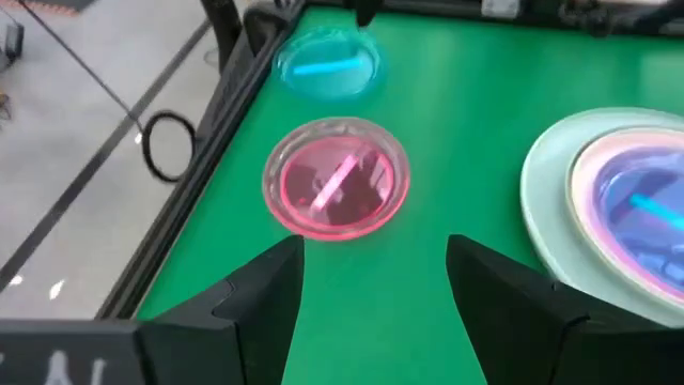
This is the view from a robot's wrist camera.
For the point at <220, 226> and the point at <104, 145>, whose distance to the camera is larger?
=> the point at <104, 145>
How distant is the pink plate @ <337, 190> from the point at <415, 21>? A rough figure will do.
=> 337 mm
